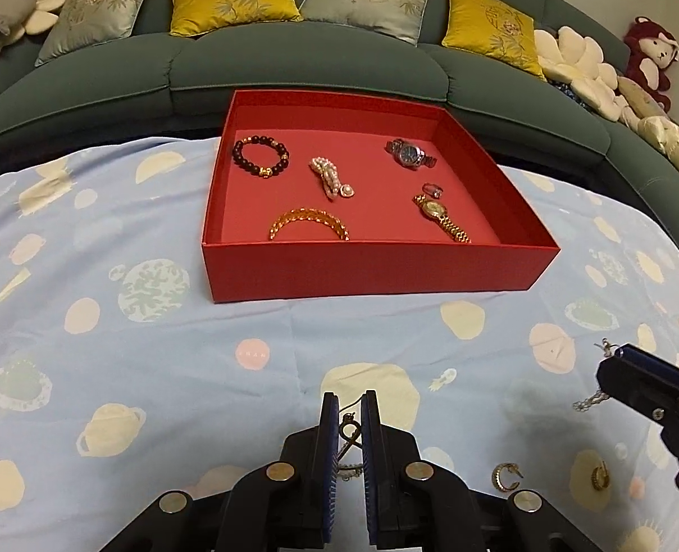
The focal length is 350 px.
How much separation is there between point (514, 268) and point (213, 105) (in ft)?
2.591

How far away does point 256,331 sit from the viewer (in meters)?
0.195

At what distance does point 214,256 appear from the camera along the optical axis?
0.173 m

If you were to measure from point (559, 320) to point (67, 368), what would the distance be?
13.92 inches

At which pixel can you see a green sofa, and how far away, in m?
(295,70), 0.719 m

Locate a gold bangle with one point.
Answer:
[309, 223]

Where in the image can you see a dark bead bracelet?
[261, 157]

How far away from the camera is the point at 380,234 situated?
0.268 m

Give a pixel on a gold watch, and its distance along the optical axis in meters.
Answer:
(441, 216), 0.289 meters

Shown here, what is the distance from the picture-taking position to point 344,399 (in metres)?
0.175

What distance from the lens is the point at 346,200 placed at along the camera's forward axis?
0.952 ft

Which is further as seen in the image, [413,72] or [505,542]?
[413,72]

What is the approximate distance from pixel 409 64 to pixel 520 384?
86.0 cm

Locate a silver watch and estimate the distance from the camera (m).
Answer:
(410, 154), 0.340 m

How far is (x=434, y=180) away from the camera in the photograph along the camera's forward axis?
34.0 centimetres

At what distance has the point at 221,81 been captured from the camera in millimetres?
698

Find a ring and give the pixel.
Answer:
(432, 188)

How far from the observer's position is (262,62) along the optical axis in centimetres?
70.2

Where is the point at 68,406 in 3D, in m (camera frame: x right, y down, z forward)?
(-0.156, 0.067, 0.143)

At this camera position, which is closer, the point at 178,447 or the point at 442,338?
the point at 178,447

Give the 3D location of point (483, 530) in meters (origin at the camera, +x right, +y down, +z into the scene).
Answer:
(0.032, 0.056, 0.057)

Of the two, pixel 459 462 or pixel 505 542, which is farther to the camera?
pixel 459 462
